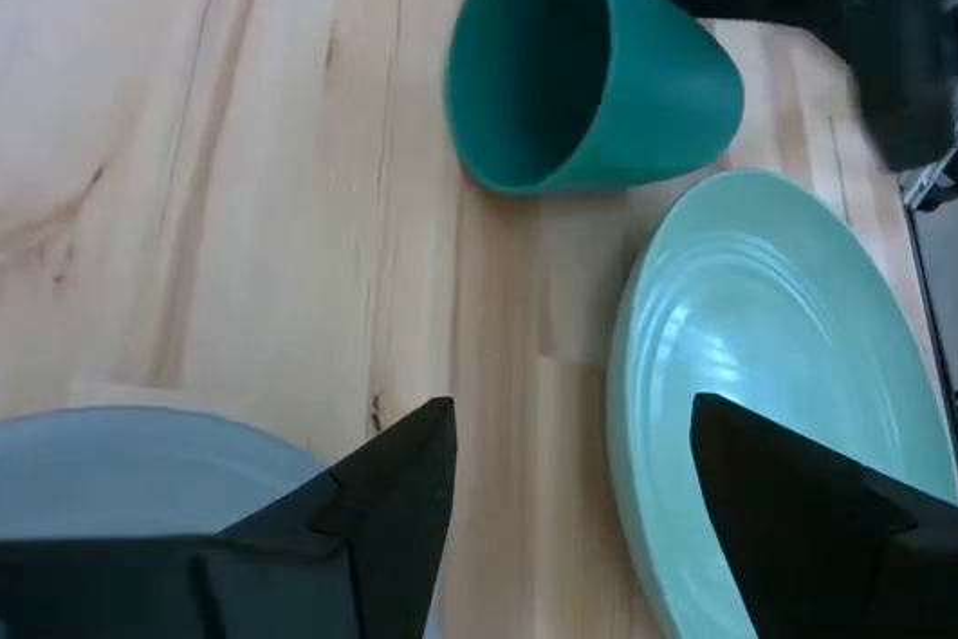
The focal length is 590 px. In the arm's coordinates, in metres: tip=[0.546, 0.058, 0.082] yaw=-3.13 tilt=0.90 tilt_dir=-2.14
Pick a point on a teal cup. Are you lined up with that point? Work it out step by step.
Teal cup: at (576, 58)
Spot straight below the gripper: (402, 466)
Gap right in the image ≈ 0.047 m
Gap up in the image ≈ 0.154 m
Image right, in the arm's axes = (cos(yaw), sin(yaw)) = (cos(-3.13), sin(-3.13)) = (-1.000, -0.012)
Image up, in the arm's axes = (-sin(yaw), cos(yaw)) = (0.012, -1.000)
Move = gap right × image right + gap up × image up = 0.047 × (-1.000, -0.012) + 0.154 × (0.012, -1.000) = (-0.045, -0.155) m
Target = tip + move = (0.546, 0.058) + (-0.045, -0.155) = (0.501, -0.097) m
Length of the move = √((-0.045)² + (-0.155)²) = 0.161 m
Lined up (within 0.02 m)? 0.161 ≥ 0.02, so no
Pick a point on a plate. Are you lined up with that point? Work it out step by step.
Plate: at (760, 322)
Spot straight below the gripper: (402, 466)
Gap right in the image ≈ 0.178 m
Gap up in the image ≈ 0.079 m
Image right, in the arm's axes = (cos(yaw), sin(yaw)) = (cos(-3.13), sin(-3.13)) = (-1.000, -0.012)
Image up, in the arm's axes = (-sin(yaw), cos(yaw)) = (0.012, -1.000)
Move = gap right × image right + gap up × image up = 0.178 × (-1.000, -0.012) + 0.079 × (0.012, -1.000) = (-0.177, -0.081) m
Target = tip + move = (0.546, 0.058) + (-0.177, -0.081) = (0.369, -0.023) m
Length of the move = √((-0.177)² + (-0.081)²) = 0.195 m
Lined up (within 0.02 m)? 0.195 ≥ 0.02, so no
